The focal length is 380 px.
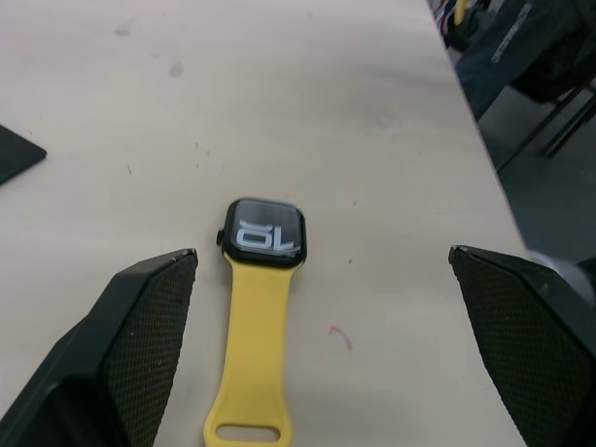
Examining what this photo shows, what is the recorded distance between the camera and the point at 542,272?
7.5 cm

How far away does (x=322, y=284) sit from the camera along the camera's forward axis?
16.1 cm

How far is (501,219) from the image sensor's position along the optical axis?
8.29 inches

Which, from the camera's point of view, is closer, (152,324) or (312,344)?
(152,324)

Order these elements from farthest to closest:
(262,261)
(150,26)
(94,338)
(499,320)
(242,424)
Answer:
(150,26)
(262,261)
(242,424)
(499,320)
(94,338)

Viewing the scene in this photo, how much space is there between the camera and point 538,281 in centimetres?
7.3

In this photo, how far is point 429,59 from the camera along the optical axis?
0.31 m

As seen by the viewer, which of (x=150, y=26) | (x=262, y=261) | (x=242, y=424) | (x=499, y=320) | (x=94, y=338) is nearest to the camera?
(x=94, y=338)

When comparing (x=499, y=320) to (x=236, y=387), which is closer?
(x=499, y=320)

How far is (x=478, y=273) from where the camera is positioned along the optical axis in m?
0.09

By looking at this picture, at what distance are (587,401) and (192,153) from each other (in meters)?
0.18

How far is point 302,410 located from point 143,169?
12.7cm

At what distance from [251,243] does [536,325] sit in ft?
0.34

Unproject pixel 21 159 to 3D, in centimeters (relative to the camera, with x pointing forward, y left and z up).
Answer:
(16.7, 12.3, 2.8)

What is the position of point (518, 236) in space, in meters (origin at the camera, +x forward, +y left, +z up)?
(0.205, -0.118, -0.007)

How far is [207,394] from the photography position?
0.413ft

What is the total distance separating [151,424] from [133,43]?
242 mm

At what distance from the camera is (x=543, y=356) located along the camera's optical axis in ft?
0.22

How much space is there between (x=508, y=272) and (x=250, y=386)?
0.09m

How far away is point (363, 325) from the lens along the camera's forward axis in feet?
0.50

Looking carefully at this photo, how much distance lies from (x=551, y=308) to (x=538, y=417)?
0.02 m

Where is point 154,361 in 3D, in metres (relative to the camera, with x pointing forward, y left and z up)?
(0.073, 0.028, -0.026)

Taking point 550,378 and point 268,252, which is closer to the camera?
point 550,378
